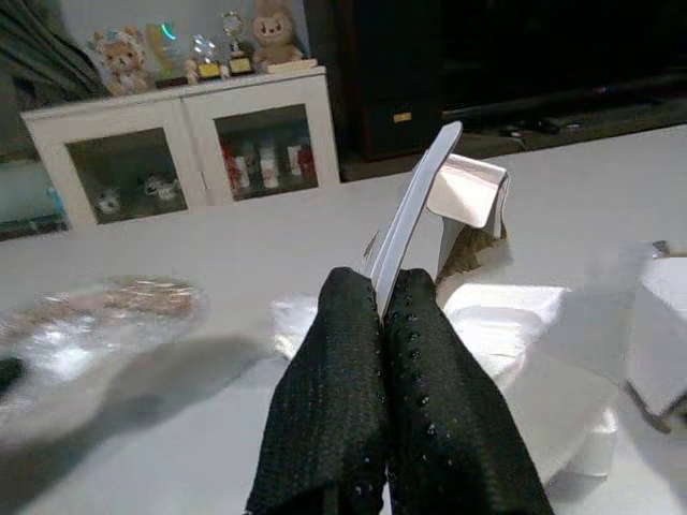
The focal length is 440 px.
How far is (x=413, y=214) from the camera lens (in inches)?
3.83

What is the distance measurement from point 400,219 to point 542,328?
25.9cm

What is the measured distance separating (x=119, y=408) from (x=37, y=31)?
1262mm

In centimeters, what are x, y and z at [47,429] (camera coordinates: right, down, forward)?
(-21.2, 12.9, 31.2)

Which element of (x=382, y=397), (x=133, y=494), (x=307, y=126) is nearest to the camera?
(x=382, y=397)

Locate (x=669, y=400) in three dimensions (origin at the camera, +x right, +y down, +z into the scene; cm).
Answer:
(17.5, 8.1, 23.4)

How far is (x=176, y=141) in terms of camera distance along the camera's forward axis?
109.1cm

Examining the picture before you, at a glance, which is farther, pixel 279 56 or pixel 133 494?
pixel 279 56

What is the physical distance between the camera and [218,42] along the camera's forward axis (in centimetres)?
126.2

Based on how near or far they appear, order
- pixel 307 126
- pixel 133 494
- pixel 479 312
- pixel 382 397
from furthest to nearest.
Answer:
1. pixel 307 126
2. pixel 479 312
3. pixel 133 494
4. pixel 382 397

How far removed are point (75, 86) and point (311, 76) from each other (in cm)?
69.4

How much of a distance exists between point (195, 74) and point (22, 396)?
3.902 feet

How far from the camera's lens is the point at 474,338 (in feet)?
1.027

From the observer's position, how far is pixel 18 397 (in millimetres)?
244

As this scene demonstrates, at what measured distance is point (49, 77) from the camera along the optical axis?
1.199 m

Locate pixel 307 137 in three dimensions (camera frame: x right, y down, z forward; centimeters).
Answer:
(-9.4, -29.6, 114.5)

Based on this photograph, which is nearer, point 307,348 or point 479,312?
point 307,348

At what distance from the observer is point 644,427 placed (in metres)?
0.247

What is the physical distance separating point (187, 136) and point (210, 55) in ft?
1.111

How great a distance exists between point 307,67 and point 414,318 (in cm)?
110.8

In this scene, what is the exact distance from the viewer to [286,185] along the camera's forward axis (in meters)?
1.198

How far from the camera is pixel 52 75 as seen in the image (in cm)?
119.7

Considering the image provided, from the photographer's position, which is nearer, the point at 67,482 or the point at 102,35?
the point at 67,482
